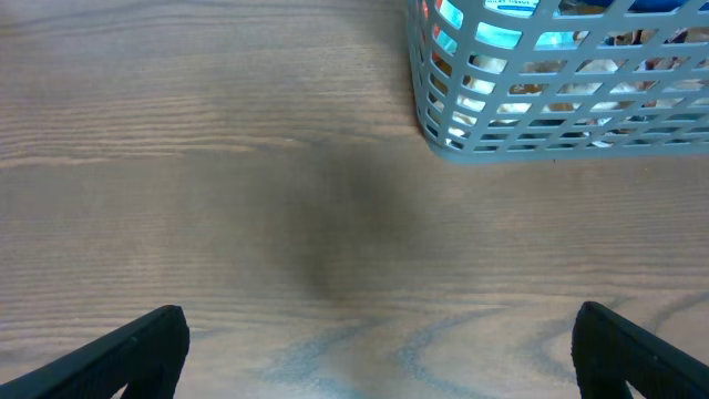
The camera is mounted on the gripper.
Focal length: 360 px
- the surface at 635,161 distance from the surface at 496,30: 28.5cm
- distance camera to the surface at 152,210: 36.7cm
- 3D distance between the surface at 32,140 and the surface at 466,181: 48.4cm
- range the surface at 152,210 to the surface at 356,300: 22.8cm
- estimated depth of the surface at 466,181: 37.3cm
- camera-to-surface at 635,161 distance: 37.8cm
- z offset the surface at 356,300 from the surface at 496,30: 12.6cm
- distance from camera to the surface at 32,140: 40.3cm
